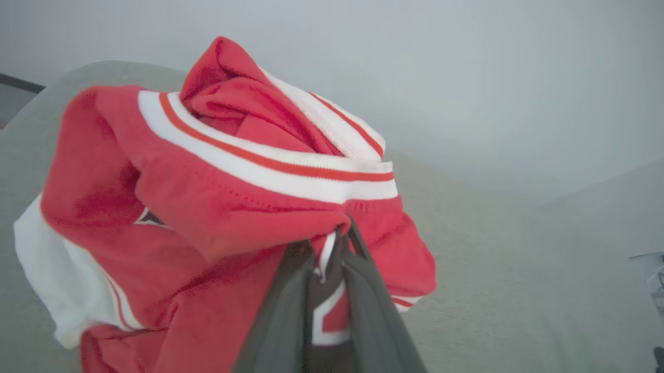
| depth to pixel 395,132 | 47.2 centimeters |
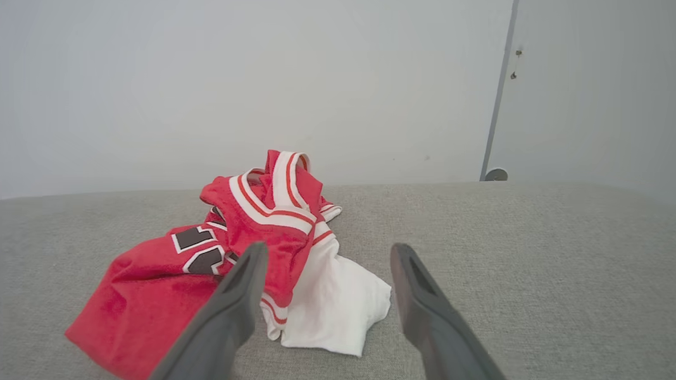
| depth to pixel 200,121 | 56.1 centimeters |
